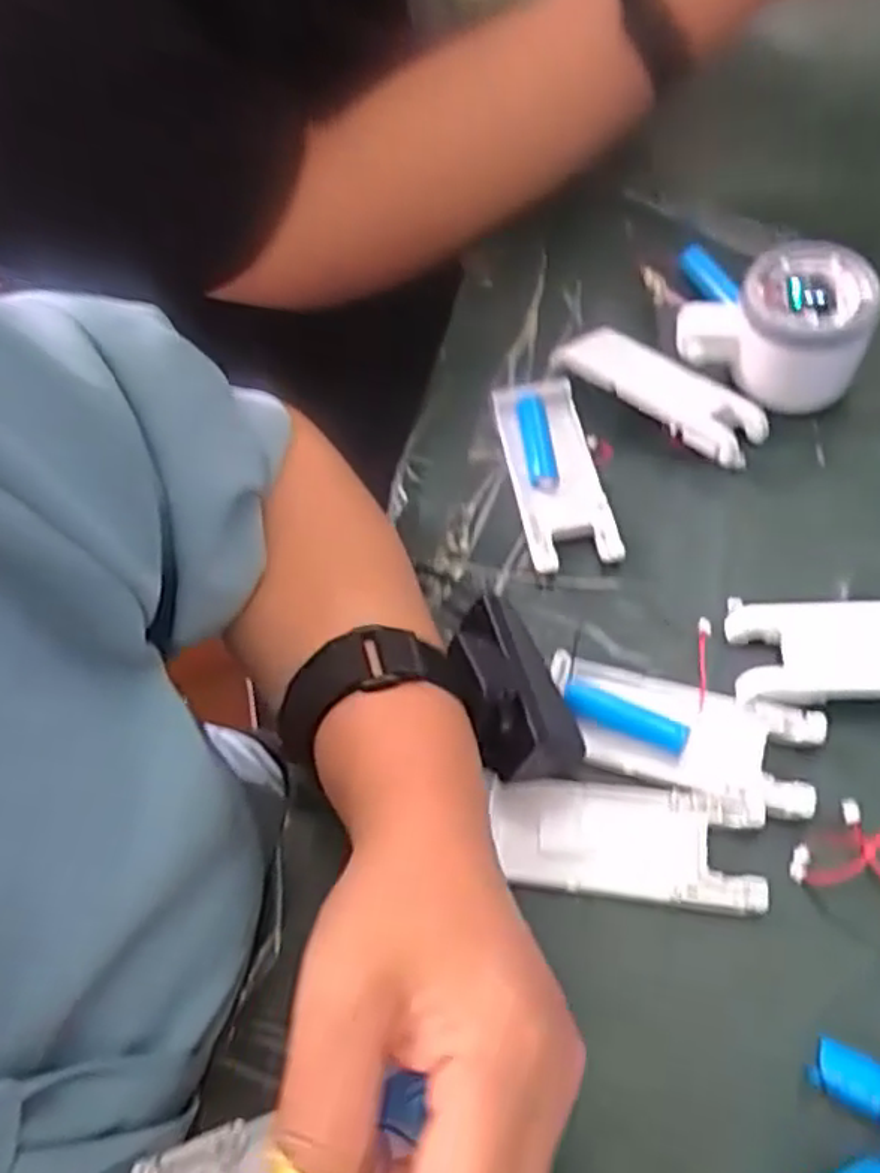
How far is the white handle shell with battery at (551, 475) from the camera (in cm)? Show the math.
Edge pixels: (554, 379), (603, 564)
True size ≈ 9.1 cm
Apparent size = √((603 - 554)² + (564 - 379)²) = 191 px
Focal length ≈ 870 px
Depth = focal length × true size / apparent size = 870 × 9.1 / 191 = 41.5 cm
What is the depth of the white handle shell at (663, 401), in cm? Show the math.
Edge pixels: (571, 340), (757, 445)
True size ≈ 10.5 cm
Apparent size = √((757 - 571)² + (445 - 340)²) = 214 px
Depth = focal length × true size / apparent size = 870 × 10.5 / 214 = 42.7 cm
